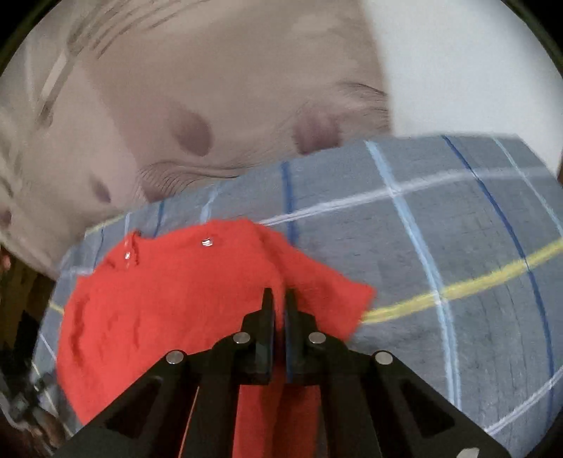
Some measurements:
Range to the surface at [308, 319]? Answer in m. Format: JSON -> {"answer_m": 0.096}
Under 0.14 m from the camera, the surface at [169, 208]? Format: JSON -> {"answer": false}
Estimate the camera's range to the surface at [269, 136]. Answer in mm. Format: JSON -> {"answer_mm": 238}
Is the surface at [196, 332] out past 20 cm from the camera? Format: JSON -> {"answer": false}
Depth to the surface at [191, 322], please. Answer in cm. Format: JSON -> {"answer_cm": 15.5}
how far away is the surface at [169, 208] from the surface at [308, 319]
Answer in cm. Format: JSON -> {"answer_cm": 28.4}
